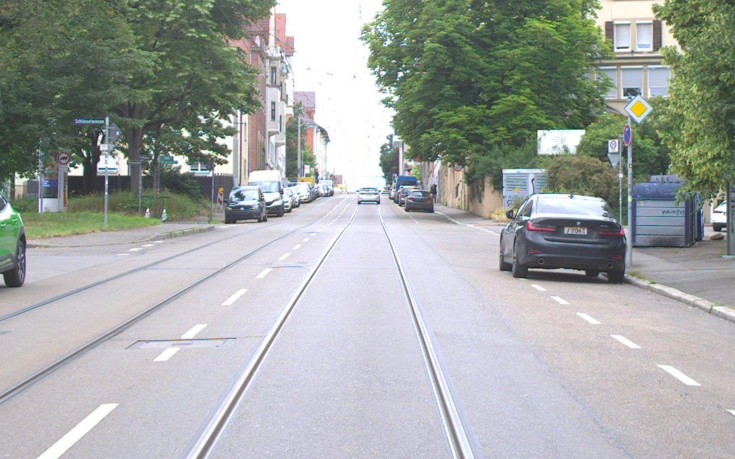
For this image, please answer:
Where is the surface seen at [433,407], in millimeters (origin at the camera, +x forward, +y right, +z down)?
(11656, 447, 1191)

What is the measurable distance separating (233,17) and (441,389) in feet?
220

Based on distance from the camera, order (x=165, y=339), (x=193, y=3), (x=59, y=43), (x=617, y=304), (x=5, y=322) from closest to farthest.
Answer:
(x=165, y=339) → (x=5, y=322) → (x=617, y=304) → (x=59, y=43) → (x=193, y=3)

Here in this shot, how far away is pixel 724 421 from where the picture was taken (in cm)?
1147

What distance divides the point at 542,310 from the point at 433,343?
16.4 ft

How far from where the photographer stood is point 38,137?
53089mm

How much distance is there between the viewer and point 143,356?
14.9 meters

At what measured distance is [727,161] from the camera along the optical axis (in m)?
32.5

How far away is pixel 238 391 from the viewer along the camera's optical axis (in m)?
12.4

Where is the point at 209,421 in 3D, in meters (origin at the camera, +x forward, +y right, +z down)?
(10.90, -0.99, 1.20)

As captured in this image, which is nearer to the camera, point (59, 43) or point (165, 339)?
point (165, 339)

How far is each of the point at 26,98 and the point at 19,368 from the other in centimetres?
3915

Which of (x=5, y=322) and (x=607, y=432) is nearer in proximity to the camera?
(x=607, y=432)

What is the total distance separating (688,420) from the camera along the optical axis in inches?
447

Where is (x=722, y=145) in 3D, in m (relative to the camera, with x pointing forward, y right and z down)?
(32.52, 6.69, -1.59)

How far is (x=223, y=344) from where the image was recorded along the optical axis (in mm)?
16032

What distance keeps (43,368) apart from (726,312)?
10194 mm

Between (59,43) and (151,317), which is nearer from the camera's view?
(151,317)

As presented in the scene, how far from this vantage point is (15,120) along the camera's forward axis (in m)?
52.2

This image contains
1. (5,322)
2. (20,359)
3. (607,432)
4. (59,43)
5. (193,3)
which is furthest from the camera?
(193,3)

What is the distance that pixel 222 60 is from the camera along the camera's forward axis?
79.6 metres

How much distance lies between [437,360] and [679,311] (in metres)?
7.79

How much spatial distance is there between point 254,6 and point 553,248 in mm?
52326
